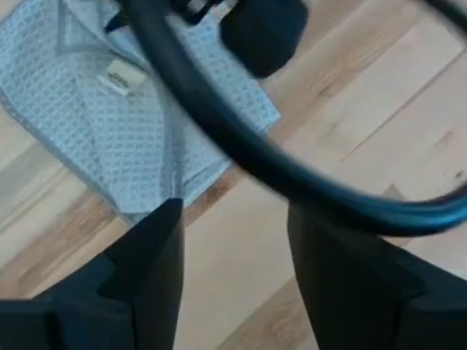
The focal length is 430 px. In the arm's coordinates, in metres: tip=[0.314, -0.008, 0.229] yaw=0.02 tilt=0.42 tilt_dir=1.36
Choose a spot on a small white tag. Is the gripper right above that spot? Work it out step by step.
Small white tag: at (122, 77)
Going straight down, the gripper lands at: (179, 184)
Offset right in the image ≈ -0.046 m
Offset up in the image ≈ 0.086 m
Image right, in the arm's axes = (cos(yaw), sin(yaw)) = (cos(0.02), sin(0.02)) = (1.000, 0.020)
Image up, in the arm's axes = (-sin(yaw), cos(yaw)) = (-0.020, 1.000)
Move = offset right * image right + offset up * image up = -0.046 * (1.000, 0.020) + 0.086 * (-0.020, 1.000) = (-0.048, 0.085) m
Target = tip + move = (0.314, -0.008) + (-0.048, 0.085) = (0.266, 0.077) m
Length of the move = sqrt((-0.048)^2 + 0.085^2) = 0.098 m
Lined up (within 0.02 m)? 0.098 >= 0.02, so no
